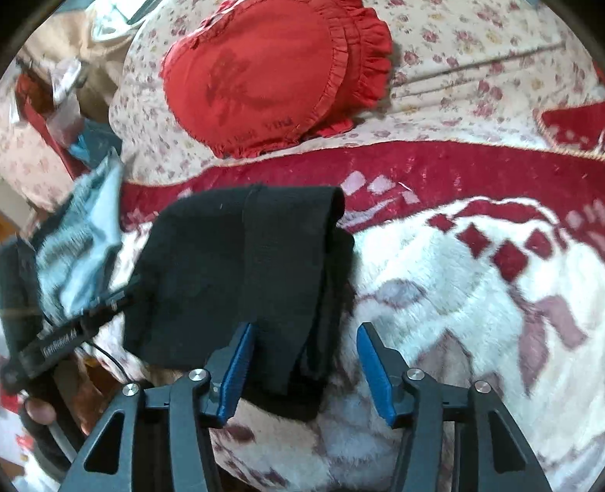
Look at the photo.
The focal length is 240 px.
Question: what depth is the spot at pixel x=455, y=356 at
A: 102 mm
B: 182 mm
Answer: A

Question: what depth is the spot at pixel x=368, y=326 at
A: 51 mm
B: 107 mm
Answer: B

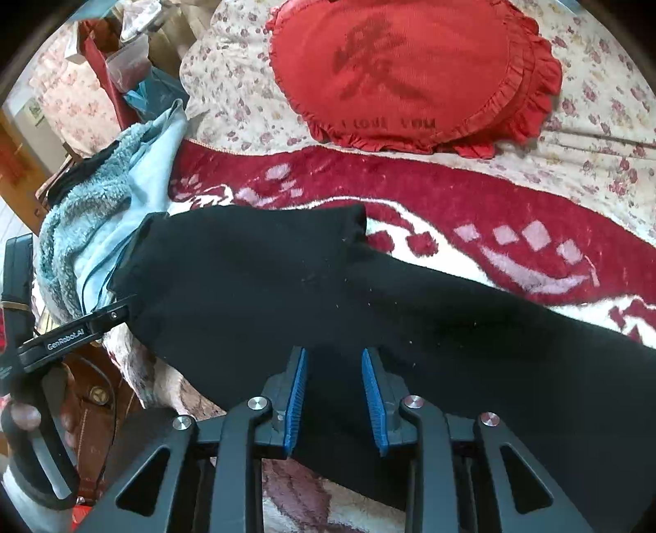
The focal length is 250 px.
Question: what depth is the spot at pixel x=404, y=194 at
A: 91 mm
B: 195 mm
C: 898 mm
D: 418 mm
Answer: B

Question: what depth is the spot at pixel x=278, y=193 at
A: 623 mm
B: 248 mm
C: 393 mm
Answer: B

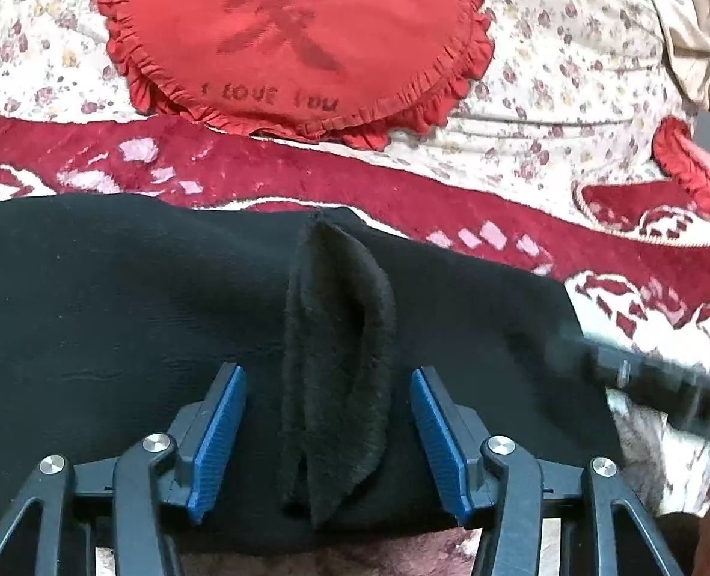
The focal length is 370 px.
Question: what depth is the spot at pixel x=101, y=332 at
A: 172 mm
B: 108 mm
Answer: B

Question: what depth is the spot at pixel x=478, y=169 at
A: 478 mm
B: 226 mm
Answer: A

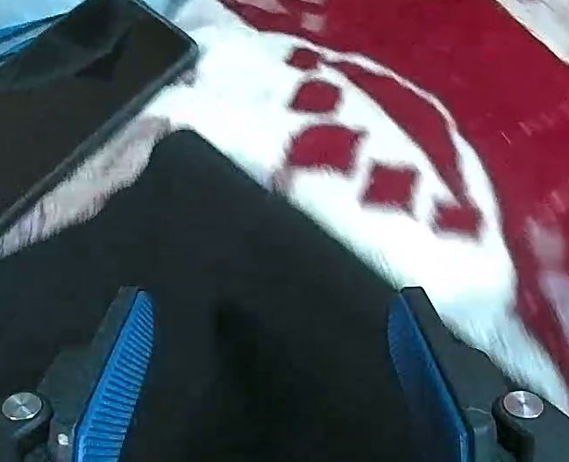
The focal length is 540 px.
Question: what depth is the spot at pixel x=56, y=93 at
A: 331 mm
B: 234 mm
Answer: B

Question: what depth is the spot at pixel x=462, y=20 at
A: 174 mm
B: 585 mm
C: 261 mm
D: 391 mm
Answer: C

